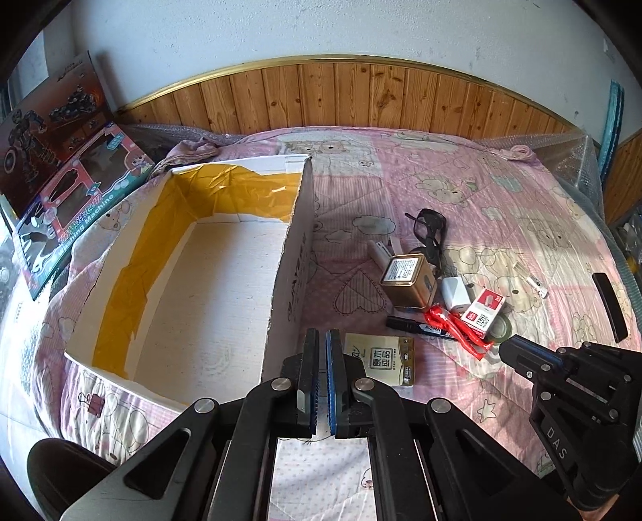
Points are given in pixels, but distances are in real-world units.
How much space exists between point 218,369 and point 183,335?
0.233ft

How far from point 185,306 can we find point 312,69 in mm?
605

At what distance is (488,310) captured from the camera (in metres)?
0.254

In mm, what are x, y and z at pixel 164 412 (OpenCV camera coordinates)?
(-188, 170, 215)

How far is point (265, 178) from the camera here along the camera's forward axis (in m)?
0.324

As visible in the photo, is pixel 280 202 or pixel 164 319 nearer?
pixel 164 319

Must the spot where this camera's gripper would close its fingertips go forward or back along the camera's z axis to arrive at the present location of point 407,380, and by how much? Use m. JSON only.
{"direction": "forward", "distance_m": 0.087}

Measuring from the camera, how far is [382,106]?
1.783ft

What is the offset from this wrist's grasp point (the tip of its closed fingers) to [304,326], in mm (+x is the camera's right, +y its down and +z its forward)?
(-19, 29, 156)

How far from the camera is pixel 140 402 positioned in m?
0.219

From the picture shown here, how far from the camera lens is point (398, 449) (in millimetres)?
47

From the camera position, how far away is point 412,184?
1.486 ft

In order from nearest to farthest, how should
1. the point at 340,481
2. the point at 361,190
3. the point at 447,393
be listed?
the point at 340,481, the point at 447,393, the point at 361,190

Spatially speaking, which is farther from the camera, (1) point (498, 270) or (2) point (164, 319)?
(1) point (498, 270)

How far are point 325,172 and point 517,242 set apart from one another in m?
0.410

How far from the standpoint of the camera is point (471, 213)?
400 millimetres

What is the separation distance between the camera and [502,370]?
226 millimetres

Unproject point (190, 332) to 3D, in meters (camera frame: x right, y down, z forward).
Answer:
(-0.169, 0.078, 0.282)

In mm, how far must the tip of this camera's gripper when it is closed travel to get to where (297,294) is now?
122

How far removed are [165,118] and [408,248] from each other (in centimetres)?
76.9

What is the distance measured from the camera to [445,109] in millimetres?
519

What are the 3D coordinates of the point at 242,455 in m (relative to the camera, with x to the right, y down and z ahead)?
(-0.019, 0.045, 0.046)

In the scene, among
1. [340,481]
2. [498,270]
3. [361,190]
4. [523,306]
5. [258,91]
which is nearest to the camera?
[340,481]

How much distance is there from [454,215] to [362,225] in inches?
7.07

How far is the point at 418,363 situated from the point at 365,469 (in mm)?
132

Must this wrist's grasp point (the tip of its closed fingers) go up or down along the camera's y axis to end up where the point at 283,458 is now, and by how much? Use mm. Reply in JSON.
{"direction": "down", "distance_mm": 154}

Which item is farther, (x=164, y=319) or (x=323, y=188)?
(x=323, y=188)
